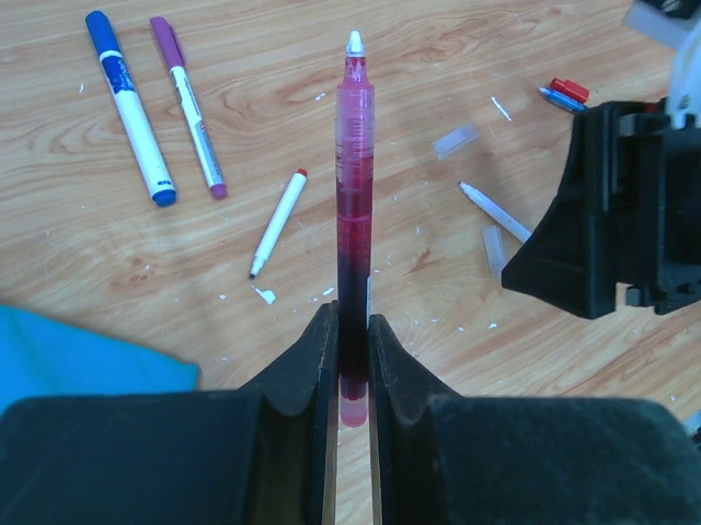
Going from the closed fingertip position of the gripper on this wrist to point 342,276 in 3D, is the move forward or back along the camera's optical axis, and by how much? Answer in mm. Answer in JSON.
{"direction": "back", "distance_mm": 30}

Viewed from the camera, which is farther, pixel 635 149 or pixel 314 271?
pixel 314 271

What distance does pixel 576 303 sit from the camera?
0.728ft

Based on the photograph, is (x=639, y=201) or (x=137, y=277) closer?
(x=639, y=201)

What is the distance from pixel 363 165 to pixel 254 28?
28.7cm

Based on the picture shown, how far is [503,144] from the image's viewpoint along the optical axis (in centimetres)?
35.7

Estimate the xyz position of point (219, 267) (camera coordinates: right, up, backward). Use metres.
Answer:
(-0.091, -0.001, -0.284)

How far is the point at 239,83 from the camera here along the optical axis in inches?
12.47

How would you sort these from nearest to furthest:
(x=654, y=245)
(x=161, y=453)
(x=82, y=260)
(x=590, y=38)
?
1. (x=161, y=453)
2. (x=654, y=245)
3. (x=82, y=260)
4. (x=590, y=38)

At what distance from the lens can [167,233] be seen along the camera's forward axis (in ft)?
0.921

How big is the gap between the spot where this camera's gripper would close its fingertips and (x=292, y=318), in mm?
145

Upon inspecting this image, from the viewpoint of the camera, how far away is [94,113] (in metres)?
0.288

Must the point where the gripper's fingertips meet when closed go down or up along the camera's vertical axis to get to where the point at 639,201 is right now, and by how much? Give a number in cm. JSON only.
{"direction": "up", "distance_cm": 4.7}

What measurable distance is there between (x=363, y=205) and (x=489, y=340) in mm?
236

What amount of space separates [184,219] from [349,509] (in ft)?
0.709

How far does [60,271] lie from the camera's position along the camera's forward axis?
0.262 metres

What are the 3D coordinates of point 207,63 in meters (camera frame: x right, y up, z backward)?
(-0.111, 0.150, -0.314)

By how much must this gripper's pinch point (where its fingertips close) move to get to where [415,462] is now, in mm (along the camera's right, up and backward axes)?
(7, -4, 101)

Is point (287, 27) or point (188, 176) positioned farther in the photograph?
point (287, 27)

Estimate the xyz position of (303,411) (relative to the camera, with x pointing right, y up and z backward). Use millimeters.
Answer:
(-8, -22, -66)

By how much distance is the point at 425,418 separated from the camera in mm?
40

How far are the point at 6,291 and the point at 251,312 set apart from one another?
0.144 meters

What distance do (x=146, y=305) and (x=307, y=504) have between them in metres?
0.234

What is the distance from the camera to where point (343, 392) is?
0.135 m

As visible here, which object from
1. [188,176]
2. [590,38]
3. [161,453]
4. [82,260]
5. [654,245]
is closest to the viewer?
[161,453]

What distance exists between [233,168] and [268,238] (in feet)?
0.193

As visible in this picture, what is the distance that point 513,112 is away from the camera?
1.204 ft
